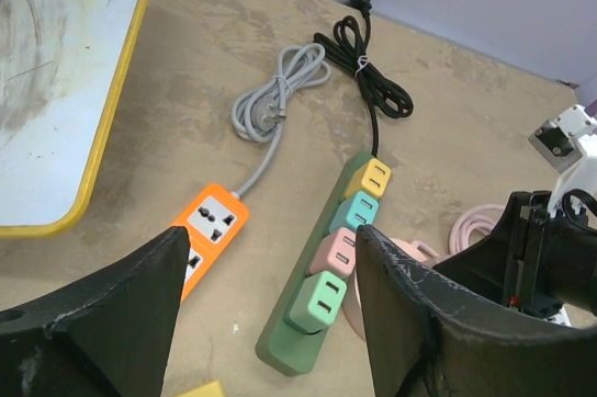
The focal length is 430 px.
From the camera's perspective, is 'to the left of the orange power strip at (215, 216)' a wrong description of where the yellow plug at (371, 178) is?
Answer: yes
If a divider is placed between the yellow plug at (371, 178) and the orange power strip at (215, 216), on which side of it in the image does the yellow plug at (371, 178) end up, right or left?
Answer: right
